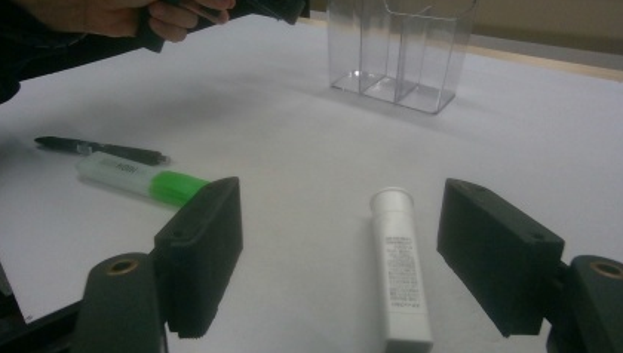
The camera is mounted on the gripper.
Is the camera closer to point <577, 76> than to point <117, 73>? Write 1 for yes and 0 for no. 1
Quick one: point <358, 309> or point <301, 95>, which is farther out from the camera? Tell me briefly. Comparing point <301, 95> with point <358, 309>, the object at greater depth is point <301, 95>.
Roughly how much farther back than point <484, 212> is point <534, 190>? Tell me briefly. Taking point <484, 212> as the reference, point <534, 190> is farther away by 140 millimeters.
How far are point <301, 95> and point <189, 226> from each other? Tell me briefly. Taking depth into account, point <301, 95> and point <189, 226> are 303 millimeters apart.
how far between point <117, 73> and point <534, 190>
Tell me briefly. From point <117, 73> to point <534, 190> it is 493 millimeters.
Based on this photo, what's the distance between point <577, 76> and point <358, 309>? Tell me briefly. Taking depth into account, point <577, 76> and point <358, 309> are 381 millimeters apart.
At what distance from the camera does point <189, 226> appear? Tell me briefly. In this image, the depth of point <189, 226> is roughly 71 millimeters.
